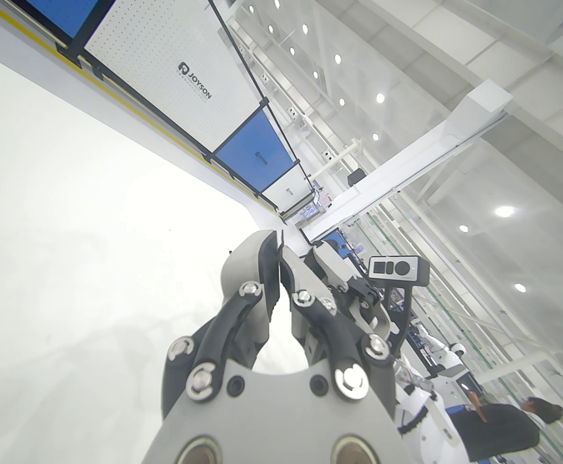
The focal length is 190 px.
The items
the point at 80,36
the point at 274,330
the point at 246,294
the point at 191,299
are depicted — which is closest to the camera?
the point at 246,294

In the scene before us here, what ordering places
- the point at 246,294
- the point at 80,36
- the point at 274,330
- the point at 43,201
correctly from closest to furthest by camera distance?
the point at 246,294, the point at 43,201, the point at 274,330, the point at 80,36

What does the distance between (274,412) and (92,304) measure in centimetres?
22.6

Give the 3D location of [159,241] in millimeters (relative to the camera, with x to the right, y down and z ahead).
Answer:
(-188, 9, 318)

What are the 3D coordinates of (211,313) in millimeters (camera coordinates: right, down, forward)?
(-106, 128, 326)

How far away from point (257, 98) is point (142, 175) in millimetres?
2562

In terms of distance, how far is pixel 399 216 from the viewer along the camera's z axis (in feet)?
21.655

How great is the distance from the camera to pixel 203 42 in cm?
172.6

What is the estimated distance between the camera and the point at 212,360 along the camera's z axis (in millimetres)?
72

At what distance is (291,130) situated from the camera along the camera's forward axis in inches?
263.44

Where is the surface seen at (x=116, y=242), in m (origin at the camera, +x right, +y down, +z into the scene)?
(-0.205, 0.008, 0.252)

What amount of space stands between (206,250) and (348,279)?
294mm

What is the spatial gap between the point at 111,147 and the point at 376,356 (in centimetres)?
47.7

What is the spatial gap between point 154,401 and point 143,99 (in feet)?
8.371

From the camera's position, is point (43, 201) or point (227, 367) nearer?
point (227, 367)

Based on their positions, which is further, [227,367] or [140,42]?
[140,42]

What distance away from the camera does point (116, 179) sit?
0.313 m

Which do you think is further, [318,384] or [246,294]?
[246,294]

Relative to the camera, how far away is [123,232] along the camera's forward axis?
0.882ft

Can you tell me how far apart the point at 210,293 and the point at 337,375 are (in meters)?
0.321

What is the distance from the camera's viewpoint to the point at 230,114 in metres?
2.442

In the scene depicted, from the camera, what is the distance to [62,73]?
1280 millimetres

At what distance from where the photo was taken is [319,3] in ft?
17.452
